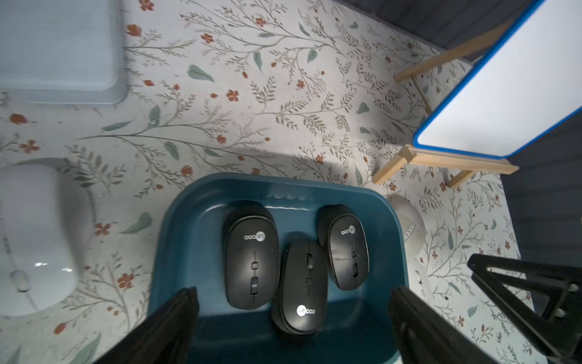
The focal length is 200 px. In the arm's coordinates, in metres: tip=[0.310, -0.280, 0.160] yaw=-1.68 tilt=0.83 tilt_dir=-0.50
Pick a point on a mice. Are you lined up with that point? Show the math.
Mice: pixel (252, 261)
Spot straight below the gripper: (245, 270)
Gap right in the image ≈ 0.006 m
Gap up in the image ≈ 0.008 m
Image right, in the arm's axes = (cos(yaw), sin(yaw)) = (cos(-1.68), sin(-1.68)) = (-0.109, -0.994)
Image up, in the arm's axes = (-sin(yaw), cos(yaw)) = (0.994, -0.109)
Move = gap right × image right + gap up × image up = 0.006 × (-0.109, -0.994) + 0.008 × (0.994, -0.109) = (0.007, -0.007) m
Target = tip + move = (0.310, -0.280) + (0.007, -0.007) = (0.317, -0.287) m
Distance to move = √(0.007² + (-0.007)²) = 0.010 m
Lined up (within 0.02 m)? 0.010 < 0.02, so yes
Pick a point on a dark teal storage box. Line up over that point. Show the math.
Dark teal storage box: pixel (176, 220)
Spot straight below the gripper: (245, 270)
Gap right in the image ≈ -0.063 m
Gap up in the image ≈ 0.041 m
Image right, in the arm's axes = (cos(yaw), sin(yaw)) = (cos(-1.68), sin(-1.68)) = (-0.109, -0.994)
Image up, in the arm's axes = (-sin(yaw), cos(yaw)) = (0.994, -0.109)
Move = gap right × image right + gap up × image up = -0.063 × (-0.109, -0.994) + 0.041 × (0.994, -0.109) = (0.048, 0.058) m
Target = tip + move = (0.310, -0.280) + (0.048, 0.058) = (0.358, -0.222) m
Distance to move = √(0.048² + 0.058²) = 0.075 m
Lined up before the move (within 0.02 m)? 0.075 ≥ 0.02, so no
